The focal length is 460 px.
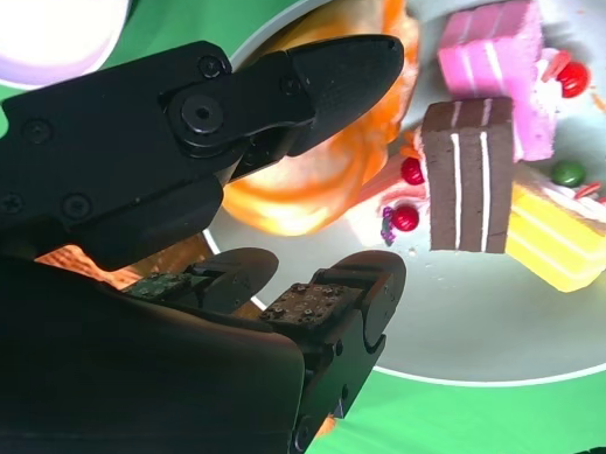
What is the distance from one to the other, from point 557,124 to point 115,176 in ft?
0.632

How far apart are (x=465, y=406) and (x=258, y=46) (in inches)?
14.97

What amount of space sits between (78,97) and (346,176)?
111 millimetres

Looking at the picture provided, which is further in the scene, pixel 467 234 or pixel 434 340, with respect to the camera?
pixel 434 340

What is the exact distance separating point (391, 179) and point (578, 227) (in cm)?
8.1

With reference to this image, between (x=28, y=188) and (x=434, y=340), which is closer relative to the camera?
(x=28, y=188)

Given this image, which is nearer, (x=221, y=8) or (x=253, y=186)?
(x=253, y=186)

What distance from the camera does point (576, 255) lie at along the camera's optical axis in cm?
18.7

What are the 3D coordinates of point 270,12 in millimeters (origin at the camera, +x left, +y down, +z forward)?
(16, -103, 221)

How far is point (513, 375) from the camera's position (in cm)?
21.0

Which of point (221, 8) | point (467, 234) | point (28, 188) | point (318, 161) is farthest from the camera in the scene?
point (221, 8)

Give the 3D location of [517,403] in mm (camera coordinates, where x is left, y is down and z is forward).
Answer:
(-184, 151, 377)

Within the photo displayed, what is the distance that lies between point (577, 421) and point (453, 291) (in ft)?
0.732

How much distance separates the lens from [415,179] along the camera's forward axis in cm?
19.7

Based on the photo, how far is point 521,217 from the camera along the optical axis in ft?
0.663

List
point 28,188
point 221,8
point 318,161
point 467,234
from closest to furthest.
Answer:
point 28,188 → point 318,161 → point 467,234 → point 221,8

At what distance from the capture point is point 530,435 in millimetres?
405

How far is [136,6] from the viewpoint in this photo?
24.0cm

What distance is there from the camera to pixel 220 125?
80 millimetres

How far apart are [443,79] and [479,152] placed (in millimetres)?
49

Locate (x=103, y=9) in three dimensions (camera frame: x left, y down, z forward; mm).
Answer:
(103, -112, 237)

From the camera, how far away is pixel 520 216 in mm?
203

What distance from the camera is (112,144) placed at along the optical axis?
73mm
